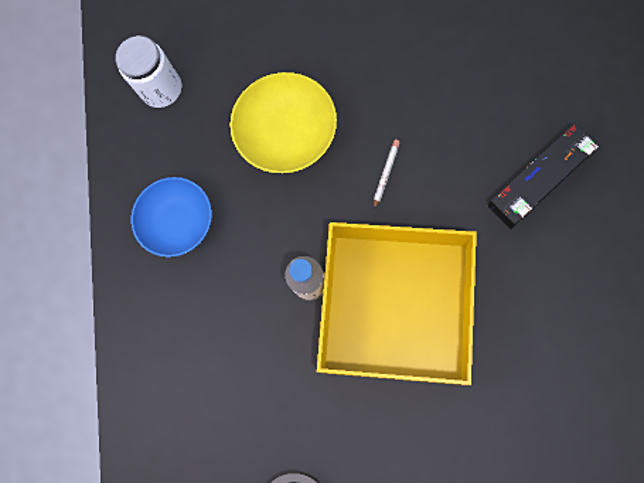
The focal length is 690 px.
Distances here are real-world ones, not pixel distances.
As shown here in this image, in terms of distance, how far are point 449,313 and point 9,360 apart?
1195mm

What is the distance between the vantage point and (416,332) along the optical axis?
3.321 feet

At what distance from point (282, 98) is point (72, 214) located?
0.902 m

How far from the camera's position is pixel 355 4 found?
1131 mm

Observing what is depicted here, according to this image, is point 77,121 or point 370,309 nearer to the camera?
point 370,309

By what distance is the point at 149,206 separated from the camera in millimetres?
1076

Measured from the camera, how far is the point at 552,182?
1.006 m

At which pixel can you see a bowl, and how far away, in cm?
[283,122], 109.6 cm

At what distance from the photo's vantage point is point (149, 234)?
3.505 feet

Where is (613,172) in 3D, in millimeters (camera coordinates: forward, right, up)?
(1038, 443, 105)

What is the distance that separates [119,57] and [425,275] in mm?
557

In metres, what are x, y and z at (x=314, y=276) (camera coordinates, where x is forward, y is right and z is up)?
(0.943, -0.009, -0.048)

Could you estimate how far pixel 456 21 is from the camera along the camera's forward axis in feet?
3.641

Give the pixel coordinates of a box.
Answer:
[542,176]

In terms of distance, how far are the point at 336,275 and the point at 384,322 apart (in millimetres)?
100

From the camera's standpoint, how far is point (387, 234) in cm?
99.7

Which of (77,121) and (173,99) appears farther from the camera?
(77,121)

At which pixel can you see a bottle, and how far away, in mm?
(306, 278), 921 mm

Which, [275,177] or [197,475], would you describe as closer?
[197,475]

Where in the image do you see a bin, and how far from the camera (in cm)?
(398, 303), 102.3 cm

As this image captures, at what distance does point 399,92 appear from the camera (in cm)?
109.3
